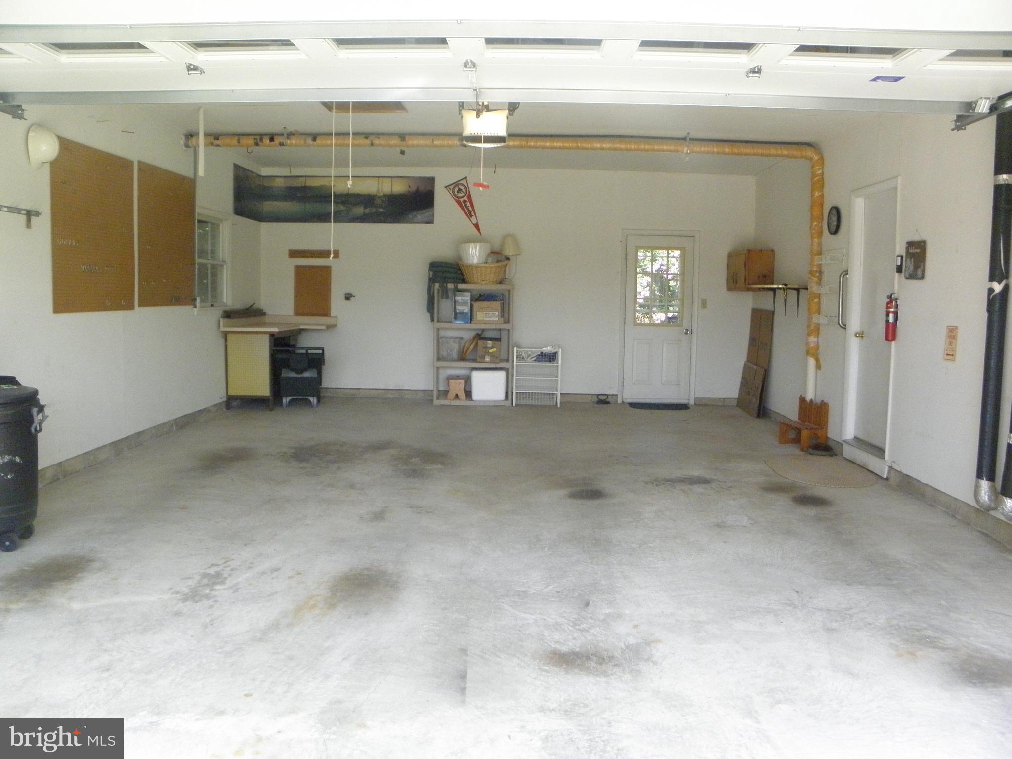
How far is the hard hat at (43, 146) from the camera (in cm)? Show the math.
Edges: (37, 124), (37, 167)
Actual span ≈ 27.7 cm
Apparent span = 167 - 124 = 43 px
Focal length ≈ 820 px
Depth = focal length * actual span / apparent span = 820 * 27.7 / 43 = 528.2 cm
